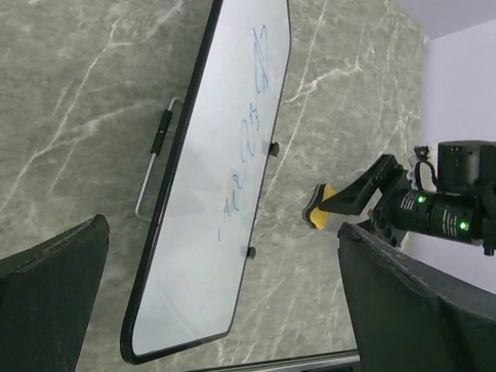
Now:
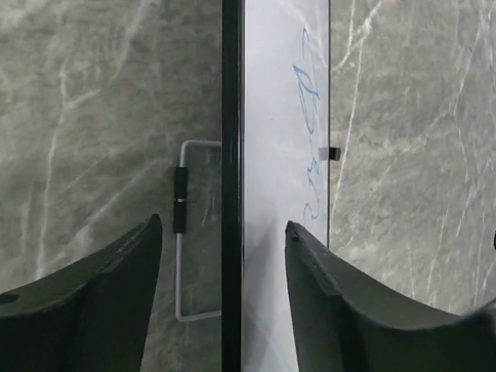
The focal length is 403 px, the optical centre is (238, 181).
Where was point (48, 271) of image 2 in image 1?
[63, 135]
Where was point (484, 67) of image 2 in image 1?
[399, 152]
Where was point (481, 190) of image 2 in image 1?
hidden
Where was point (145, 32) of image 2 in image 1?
[168, 24]
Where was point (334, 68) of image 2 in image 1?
[285, 100]
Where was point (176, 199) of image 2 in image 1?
[159, 131]
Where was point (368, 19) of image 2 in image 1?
[315, 81]
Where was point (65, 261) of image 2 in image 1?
[76, 135]
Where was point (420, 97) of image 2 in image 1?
[346, 149]
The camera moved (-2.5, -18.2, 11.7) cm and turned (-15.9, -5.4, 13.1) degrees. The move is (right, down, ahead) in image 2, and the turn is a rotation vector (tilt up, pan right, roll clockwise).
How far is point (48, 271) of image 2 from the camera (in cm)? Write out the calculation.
Match in image 1: (63, 135)
Lens distortion: small
With the camera's turn undone = (63, 135) rotated by (15.9, 5.4, -13.1) degrees = (79, 59)
Shift in y = 59 - 271 = -212 px
Pixels from centre = 59 - 181 = -122 px
Depth = (focal length × move down - pixels from centre × move ahead) / shift = (403 × (-18.2) - (-122) × 11.7) / (-212) = (-7334.6 - (-1427.4)) / (-212) = -5907.2 / (-212) = 27.9 cm
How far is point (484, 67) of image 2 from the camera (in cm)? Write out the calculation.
Match in image 1: (399, 152)
Lens distortion: small
With the camera's turn undone = (399, 152) rotated by (15.9, 5.4, -13.1) degrees = (433, -15)
Shift in y = -15 - 67 = -82 px
Pixels from centre = -15 - 181 = -196 px
Depth = (focal length × move down - pixels from centre × move ahead) / shift = (403 × (-18.2) - (-196) × 11.7) / (-82) = (-7334.6 - (-2293.2)) / (-82) = -5041.4 / (-82) = 61.5 cm
